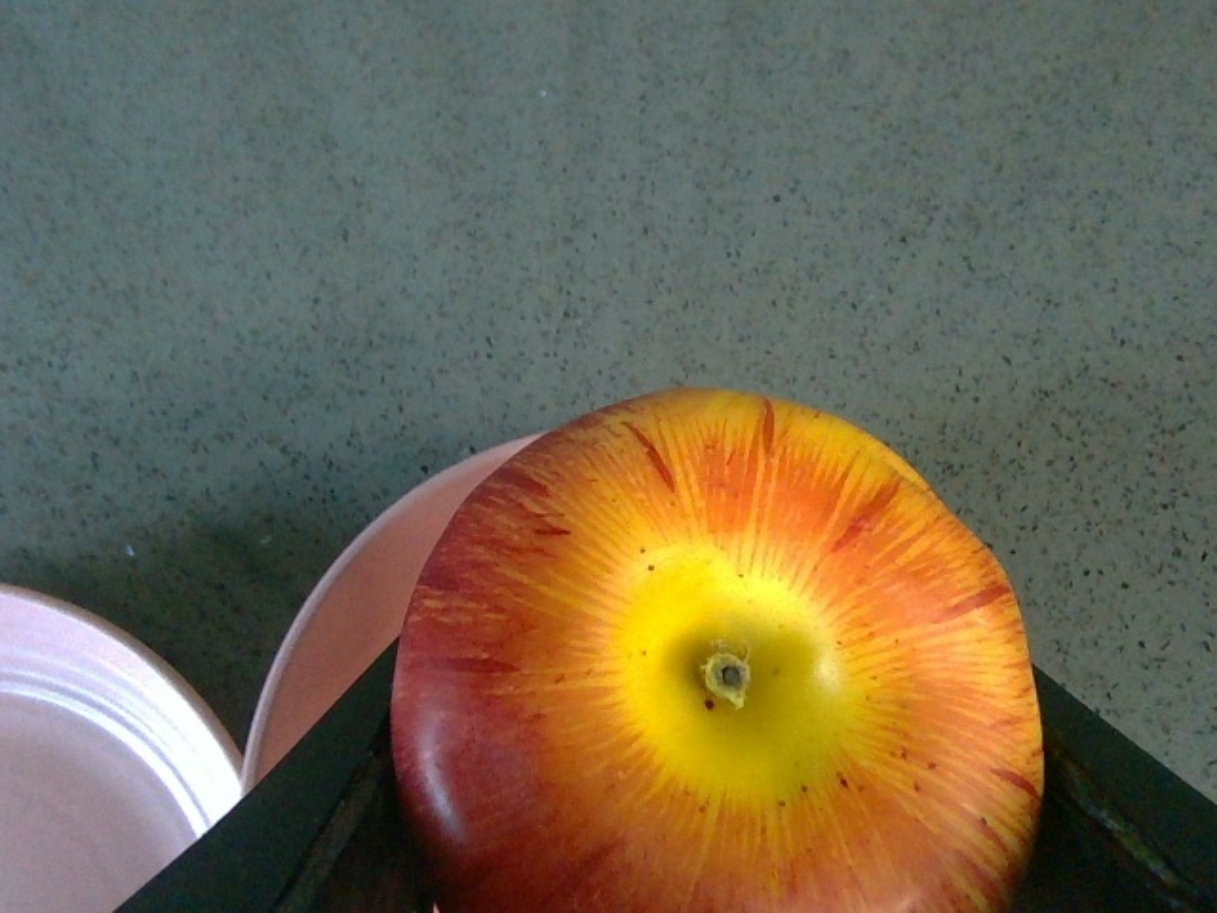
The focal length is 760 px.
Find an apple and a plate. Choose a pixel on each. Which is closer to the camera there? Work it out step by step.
Apple: at (715, 664), depth: about 7.1 cm
Plate: at (120, 765), depth: about 17.1 cm
Compare the depths: 7.1 < 17.1
Answer: apple
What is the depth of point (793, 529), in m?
0.074
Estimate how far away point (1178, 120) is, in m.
0.303
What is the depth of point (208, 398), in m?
0.228
